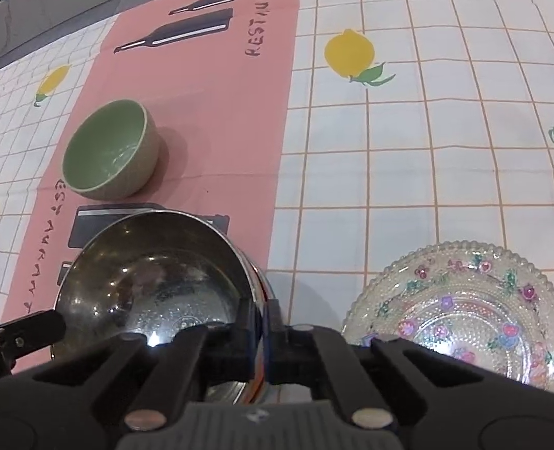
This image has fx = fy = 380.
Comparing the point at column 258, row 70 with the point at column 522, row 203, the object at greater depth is the point at column 258, row 70.
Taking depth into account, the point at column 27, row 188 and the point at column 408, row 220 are 41.1 cm apart.
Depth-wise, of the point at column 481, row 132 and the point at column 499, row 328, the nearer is the point at column 499, row 328.
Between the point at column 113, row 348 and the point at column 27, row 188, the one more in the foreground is the point at column 113, row 348.
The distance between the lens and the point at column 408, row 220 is 25.4 cm.
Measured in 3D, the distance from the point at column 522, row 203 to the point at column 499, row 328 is 9.4 cm.
